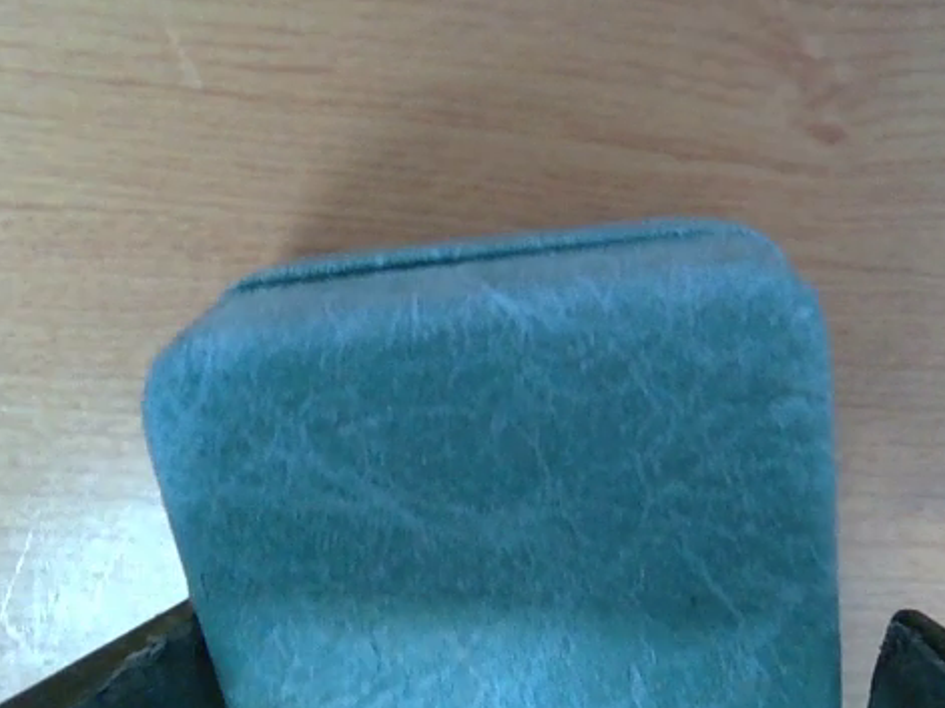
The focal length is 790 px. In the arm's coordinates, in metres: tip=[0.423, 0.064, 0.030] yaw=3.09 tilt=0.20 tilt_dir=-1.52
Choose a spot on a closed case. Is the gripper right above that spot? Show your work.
Closed case: at (506, 470)
Spot straight below the gripper: (557, 632)
Offset right in the picture: about -0.004 m
Offset up in the picture: about 0.029 m
Picture right, in the arm's axes = (cos(yaw), sin(yaw)) = (cos(3.09), sin(3.09)) = (-0.999, 0.052)
Picture up, in the arm's axes = (-sin(yaw), cos(yaw)) = (-0.052, -0.999)
Move = offset right * picture right + offset up * picture up = -0.004 * (-0.999, 0.052) + 0.029 * (-0.052, -0.999) = (0.002, -0.029) m
Target = tip + move = (0.423, 0.064) + (0.002, -0.029) = (0.425, 0.035) m
Length of the move = sqrt(0.002^2 + (-0.029)^2) = 0.029 m
Lined up (within 0.02 m)? 0.029 >= 0.02, so no
